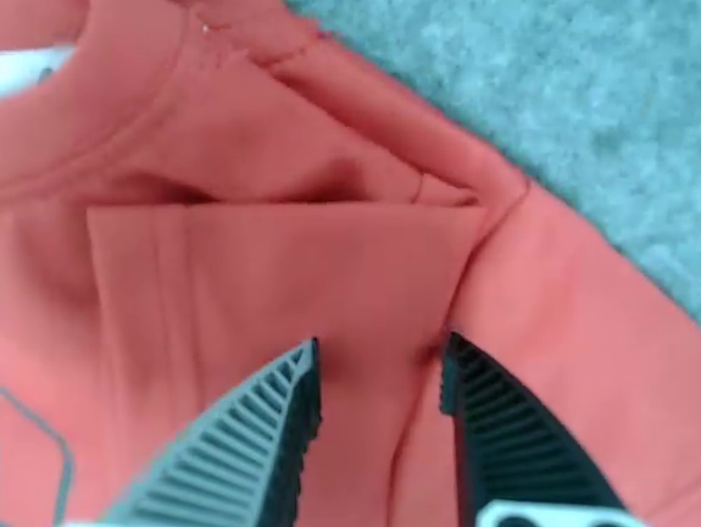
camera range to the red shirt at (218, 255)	5.0 inches.
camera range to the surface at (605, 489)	3.2 inches.
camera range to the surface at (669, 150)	4.8 inches.
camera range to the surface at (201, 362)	5.4 inches.
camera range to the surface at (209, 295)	5.2 inches.
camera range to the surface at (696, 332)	5.1 inches.
